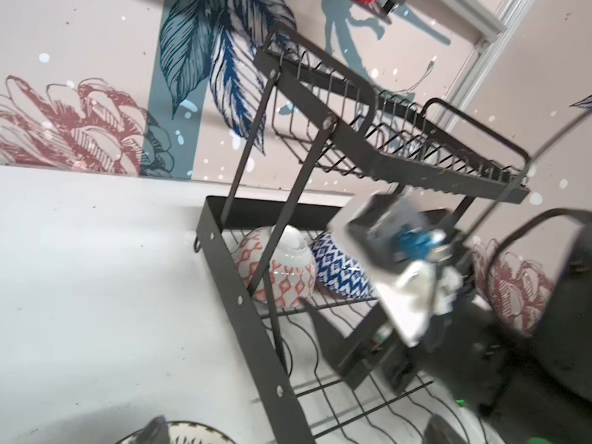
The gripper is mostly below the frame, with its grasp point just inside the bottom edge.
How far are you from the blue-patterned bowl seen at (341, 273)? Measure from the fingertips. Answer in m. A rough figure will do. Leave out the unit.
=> 0.38
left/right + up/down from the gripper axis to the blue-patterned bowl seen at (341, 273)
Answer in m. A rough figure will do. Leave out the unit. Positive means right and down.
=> 0.07, 0.17
